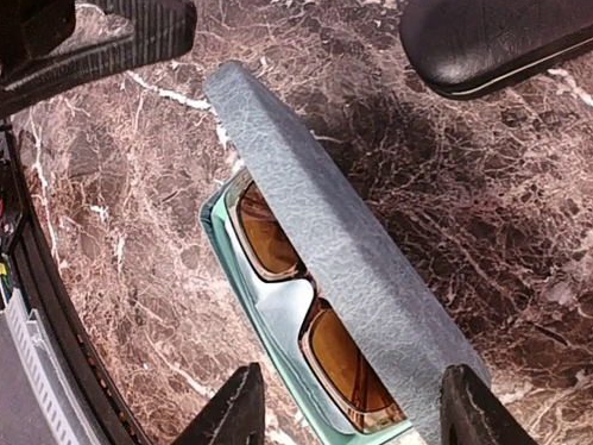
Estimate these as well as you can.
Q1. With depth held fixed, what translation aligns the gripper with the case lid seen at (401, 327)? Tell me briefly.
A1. Adjust 1.3 centimeters right and 0.3 centimeters up.

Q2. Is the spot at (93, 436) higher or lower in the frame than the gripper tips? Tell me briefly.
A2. The spot at (93, 436) is lower in the frame.

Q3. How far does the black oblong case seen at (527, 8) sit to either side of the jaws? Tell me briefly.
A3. Should be 8.0 centimeters right.

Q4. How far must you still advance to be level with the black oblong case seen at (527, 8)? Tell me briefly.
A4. Roughly 12.0 centimeters.

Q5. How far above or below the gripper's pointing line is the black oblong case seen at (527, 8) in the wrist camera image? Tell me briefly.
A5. I'd say 8.7 centimeters up.

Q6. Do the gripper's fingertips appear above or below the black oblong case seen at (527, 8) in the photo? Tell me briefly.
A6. The gripper's fingertips appear below the black oblong case seen at (527, 8) in the photo.

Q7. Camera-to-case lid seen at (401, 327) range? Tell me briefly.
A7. It's roughly 10.9 centimeters from the lens.

